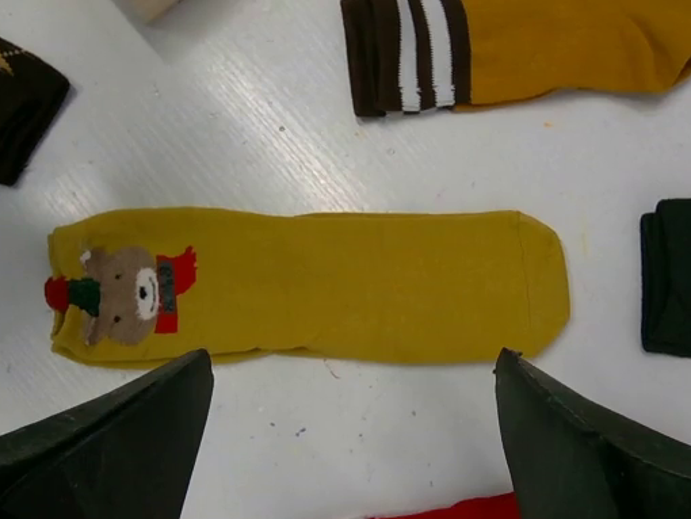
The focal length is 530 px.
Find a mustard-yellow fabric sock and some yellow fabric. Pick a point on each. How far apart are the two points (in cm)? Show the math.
Mustard-yellow fabric sock: pixel (149, 286), depth: about 28.8 cm
Yellow fabric: pixel (546, 33), depth: about 29.7 cm
Gap across the image: about 26.1 cm
Depth gap = 29.7 - 28.8 = 0.9 cm
Distance = sqrt(gap across the image^2 + depth gap^2) = sqrt(26.1^2 + 0.9^2) = 26.1 cm
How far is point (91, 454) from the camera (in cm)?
8.6
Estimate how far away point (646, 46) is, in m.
0.29
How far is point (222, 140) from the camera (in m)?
0.30
